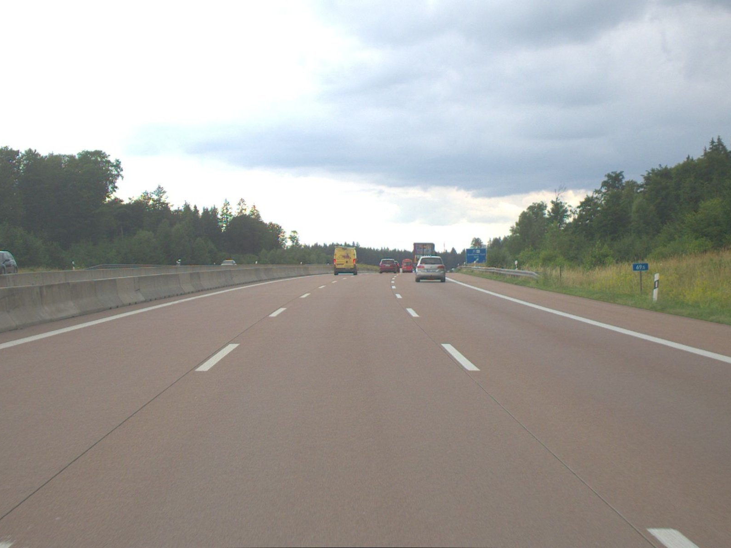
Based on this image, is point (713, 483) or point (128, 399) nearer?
point (713, 483)

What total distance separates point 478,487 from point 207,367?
10139mm

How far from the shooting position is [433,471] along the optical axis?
11.0m

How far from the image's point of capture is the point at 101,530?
8569mm

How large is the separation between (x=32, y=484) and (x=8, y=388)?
7.28m

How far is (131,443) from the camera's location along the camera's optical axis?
1239cm

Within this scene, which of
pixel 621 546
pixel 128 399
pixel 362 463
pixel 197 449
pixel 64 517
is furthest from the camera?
pixel 128 399

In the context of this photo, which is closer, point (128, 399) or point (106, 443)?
point (106, 443)

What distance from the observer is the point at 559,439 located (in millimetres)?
12845

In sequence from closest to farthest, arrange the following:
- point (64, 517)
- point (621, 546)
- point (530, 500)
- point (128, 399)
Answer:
point (621, 546) → point (64, 517) → point (530, 500) → point (128, 399)

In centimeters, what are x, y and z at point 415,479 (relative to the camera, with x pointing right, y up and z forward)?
(34, -137, 1053)

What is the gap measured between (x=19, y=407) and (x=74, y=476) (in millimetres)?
4690

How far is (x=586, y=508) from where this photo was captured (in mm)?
9415

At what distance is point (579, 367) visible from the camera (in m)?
20.8

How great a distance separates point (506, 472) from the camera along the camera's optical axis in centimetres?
1097

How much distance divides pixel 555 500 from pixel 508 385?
27.3 ft

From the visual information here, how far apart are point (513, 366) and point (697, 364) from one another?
283 cm

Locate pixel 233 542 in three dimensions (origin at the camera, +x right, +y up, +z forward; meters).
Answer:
(-0.69, -1.39, 8.16)

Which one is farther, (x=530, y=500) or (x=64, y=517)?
(x=530, y=500)

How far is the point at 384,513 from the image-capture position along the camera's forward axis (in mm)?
9193

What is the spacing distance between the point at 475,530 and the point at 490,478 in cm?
204

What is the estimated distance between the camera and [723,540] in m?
8.33

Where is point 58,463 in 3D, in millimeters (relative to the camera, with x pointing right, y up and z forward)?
(-2186, -1342, 11120)
